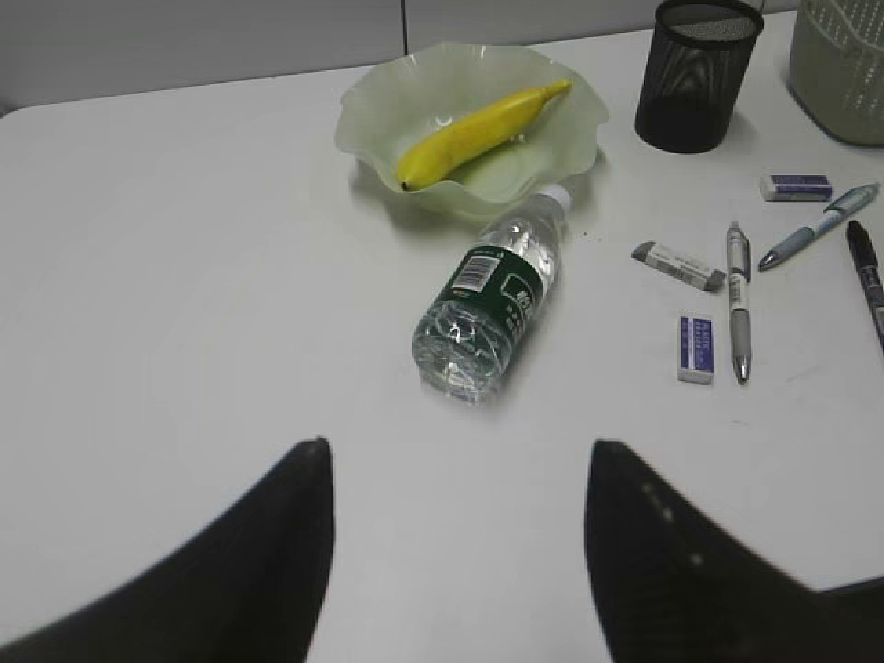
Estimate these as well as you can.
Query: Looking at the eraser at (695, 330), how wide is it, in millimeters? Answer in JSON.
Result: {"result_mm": 21}
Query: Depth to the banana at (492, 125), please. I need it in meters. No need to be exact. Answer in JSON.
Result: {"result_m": 0.55}
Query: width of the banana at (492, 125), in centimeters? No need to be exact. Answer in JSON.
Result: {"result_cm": 3}
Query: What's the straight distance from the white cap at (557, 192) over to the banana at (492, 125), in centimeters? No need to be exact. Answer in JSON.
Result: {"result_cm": 10}
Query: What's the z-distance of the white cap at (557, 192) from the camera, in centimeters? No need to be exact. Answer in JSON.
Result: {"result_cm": 48}
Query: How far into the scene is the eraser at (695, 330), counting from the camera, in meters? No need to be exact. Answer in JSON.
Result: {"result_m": 0.44}
